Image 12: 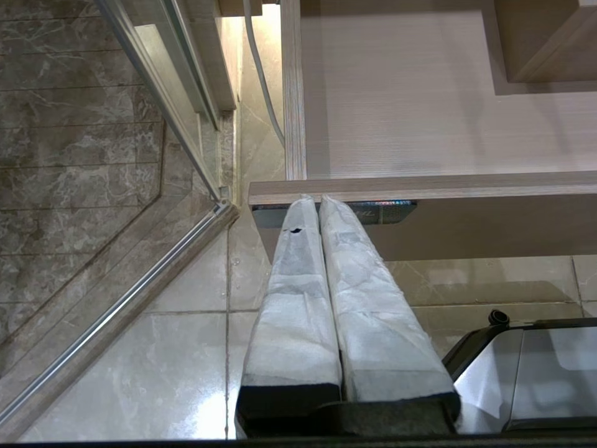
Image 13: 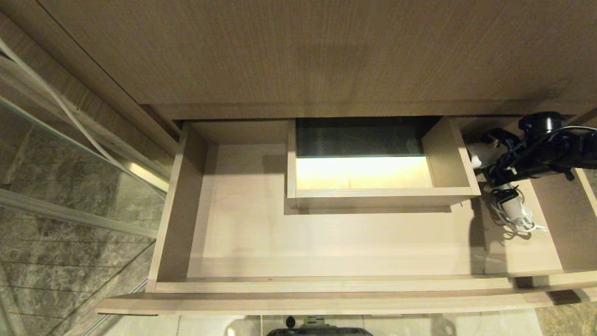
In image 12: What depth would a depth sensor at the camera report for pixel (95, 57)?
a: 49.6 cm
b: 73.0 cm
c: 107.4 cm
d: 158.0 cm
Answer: b
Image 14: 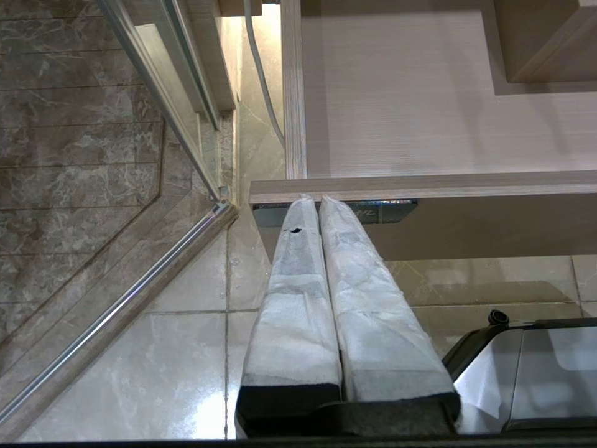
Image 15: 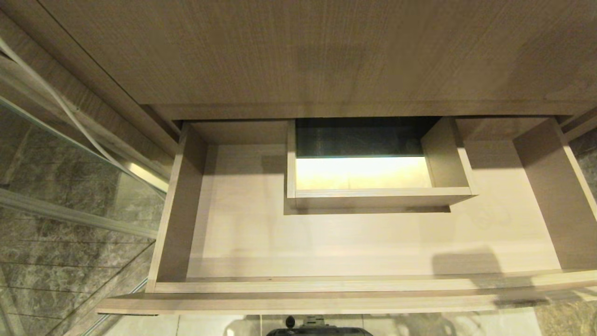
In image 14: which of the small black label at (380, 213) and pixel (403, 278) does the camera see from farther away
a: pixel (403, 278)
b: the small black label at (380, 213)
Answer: a
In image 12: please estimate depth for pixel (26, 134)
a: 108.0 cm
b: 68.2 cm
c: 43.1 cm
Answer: b
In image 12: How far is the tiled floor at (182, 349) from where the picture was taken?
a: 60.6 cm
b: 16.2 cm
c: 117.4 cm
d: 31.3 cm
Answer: a
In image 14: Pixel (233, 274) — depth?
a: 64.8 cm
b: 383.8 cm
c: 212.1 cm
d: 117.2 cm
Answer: a
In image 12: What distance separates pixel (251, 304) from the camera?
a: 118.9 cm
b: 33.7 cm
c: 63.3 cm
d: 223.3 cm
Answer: c
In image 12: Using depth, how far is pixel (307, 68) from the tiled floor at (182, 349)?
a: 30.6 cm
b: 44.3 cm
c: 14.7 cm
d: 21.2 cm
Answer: b
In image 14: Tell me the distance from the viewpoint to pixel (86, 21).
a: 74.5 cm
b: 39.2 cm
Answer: a
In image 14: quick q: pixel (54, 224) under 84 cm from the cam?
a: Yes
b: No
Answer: a
